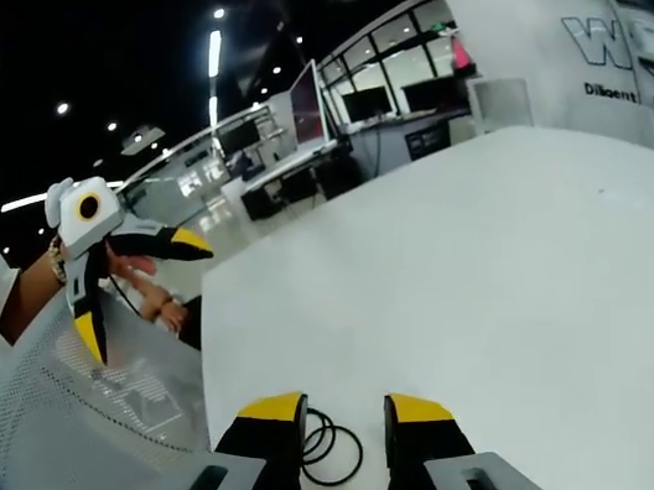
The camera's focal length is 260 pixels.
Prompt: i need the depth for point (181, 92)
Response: 10.0 feet

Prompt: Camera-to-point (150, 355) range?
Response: 0.7 feet

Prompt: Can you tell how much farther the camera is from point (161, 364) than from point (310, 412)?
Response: 0.2 feet

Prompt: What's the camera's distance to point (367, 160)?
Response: 7.7 feet

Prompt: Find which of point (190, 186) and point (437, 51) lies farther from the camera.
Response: point (190, 186)

